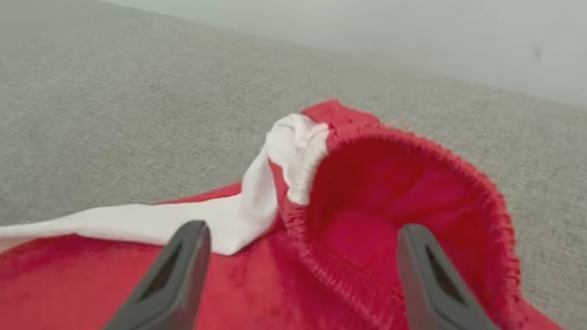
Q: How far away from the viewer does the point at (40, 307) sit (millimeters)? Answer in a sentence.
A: The point at (40, 307) has a depth from the camera of 159 mm.
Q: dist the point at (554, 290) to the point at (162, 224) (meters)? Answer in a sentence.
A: The direct distance between the point at (554, 290) and the point at (162, 224) works out to 0.140 m.
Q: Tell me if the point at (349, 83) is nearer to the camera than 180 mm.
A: No.
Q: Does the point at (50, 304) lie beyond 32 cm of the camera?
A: No.
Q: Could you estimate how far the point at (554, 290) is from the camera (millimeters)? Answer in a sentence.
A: The point at (554, 290) has a depth from the camera of 160 mm.
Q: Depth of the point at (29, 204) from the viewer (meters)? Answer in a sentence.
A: The z-distance from the camera to the point at (29, 204) is 0.205 m.
